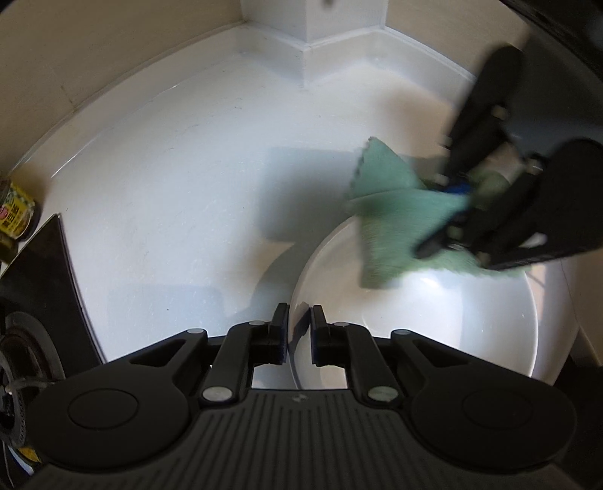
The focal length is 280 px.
Q: Which would the camera see as farther away: the spot at [251, 93] or the spot at [369, 421]?
A: the spot at [251, 93]
Q: The spot at [280, 347] or the spot at [193, 289], which one's closer?
A: the spot at [280, 347]
Q: How far does the camera sit from the spot at [169, 323]? Roughly is fine.
A: 25 cm
Q: How far does the camera sit from the spot at [114, 318]? Roughly is fine.
A: 24 cm
Q: Work out how far the spot at [252, 253] is from the camera's viewpoint. Roughly is fine.
A: 28 cm
Q: Distance from the spot at [169, 323] to the spot at [114, 318]? Roughly is fine.
A: 7 cm
